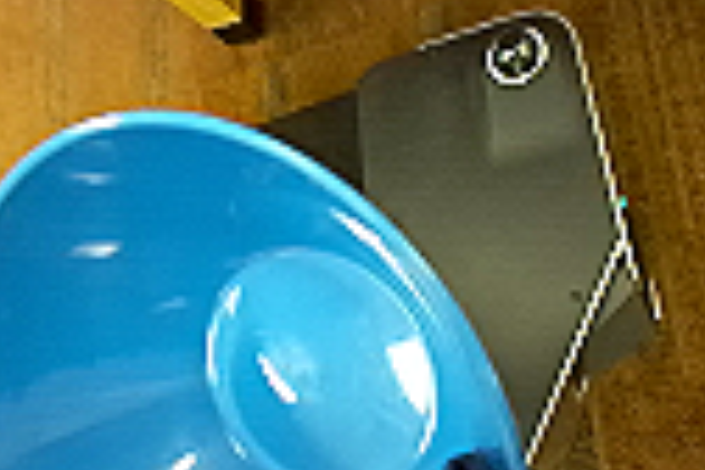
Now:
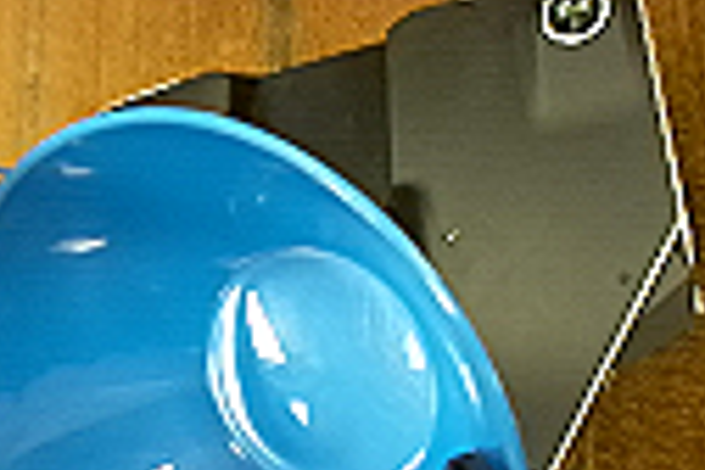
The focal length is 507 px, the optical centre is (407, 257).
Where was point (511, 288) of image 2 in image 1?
[476, 309]
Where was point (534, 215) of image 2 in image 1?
[492, 242]
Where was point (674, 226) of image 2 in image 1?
[617, 243]
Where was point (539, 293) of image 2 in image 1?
[501, 313]
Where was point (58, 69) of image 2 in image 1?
hidden
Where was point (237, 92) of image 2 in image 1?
hidden
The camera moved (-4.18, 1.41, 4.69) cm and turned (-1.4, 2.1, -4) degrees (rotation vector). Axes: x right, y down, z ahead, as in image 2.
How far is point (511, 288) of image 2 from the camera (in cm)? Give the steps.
Match in image 1: (476, 309)
Lens distortion: small
Without the rotation = (476, 309) rotated by (1.4, -2.1, 4) degrees = (454, 300)
Disparity in x = 454 − 511 = -57 px
Pixels from centre = 454 − 407 = 47 px
Depth = (focal length × move right − pixels from centre × move ahead) ÷ disparity = (507 × (-4.18) − 47 × 4.69) ÷ (-57) = (-2119.26 − 220.43) ÷ (-57) = -2339.69 ÷ (-57) = 41.0 cm
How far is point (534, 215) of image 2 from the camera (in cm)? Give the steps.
Match in image 1: (492, 242)
Lens distortion: small
Without the rotation = (492, 242) rotated by (1.4, -2.1, 4) degrees = (474, 235)
Disparity in x = 474 − 534 = -60 px
Pixels from centre = 474 − 407 = 67 px
Depth = (focal length × move right − pixels from centre × move ahead) ÷ disparity = (507 × (-4.18) − 67 × 4.69) ÷ (-60) = (-2119.26 − 314.23) ÷ (-60) = -2433.49 ÷ (-60) = 40.6 cm
